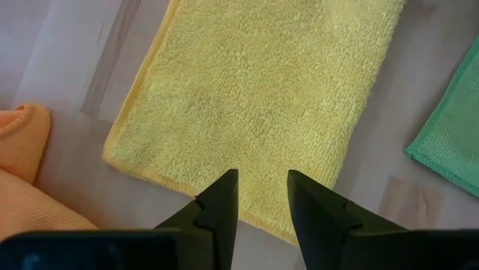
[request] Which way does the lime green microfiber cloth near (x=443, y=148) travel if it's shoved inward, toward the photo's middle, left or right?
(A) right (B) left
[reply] (B) left
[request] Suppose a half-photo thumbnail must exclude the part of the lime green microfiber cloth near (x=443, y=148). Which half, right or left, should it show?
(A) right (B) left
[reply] (B) left
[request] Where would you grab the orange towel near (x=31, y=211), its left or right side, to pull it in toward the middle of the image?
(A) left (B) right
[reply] (B) right
